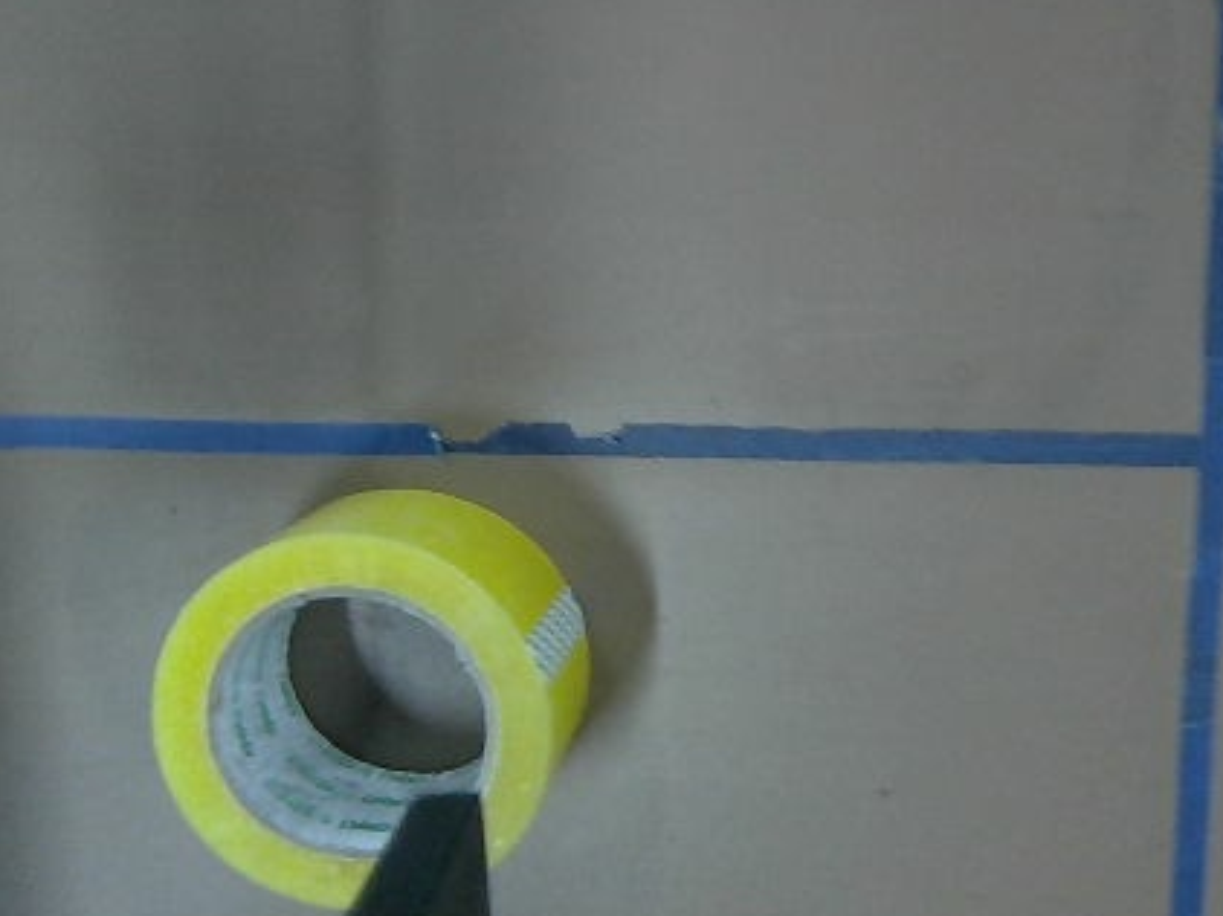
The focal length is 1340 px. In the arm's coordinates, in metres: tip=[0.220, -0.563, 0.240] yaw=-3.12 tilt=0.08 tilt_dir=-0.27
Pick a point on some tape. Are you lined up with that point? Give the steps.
Tape: pixel (299, 813)
Spot straight below the gripper: (890, 473)
Gap right in the picture: about -0.173 m
Gap up in the picture: about -0.095 m
Picture right, in the arm's axes = (cos(yaw), sin(yaw)) = (cos(-3.12), sin(-3.12)) = (-1.000, -0.022)
Picture up, in the arm's axes = (-sin(yaw), cos(yaw)) = (0.022, -1.000)
Move = gap right * picture right + gap up * picture up = -0.173 * (-1.000, -0.022) + (-0.095) * (0.022, -1.000) = (0.171, 0.099) m
Goal = tip + move = (0.220, -0.563) + (0.171, 0.099) = (0.391, -0.464) m
Distance to move = sqrt(0.171^2 + 0.099^2) = 0.198 m
Lined up (within 0.02 m)? 0.198 >= 0.02, so no
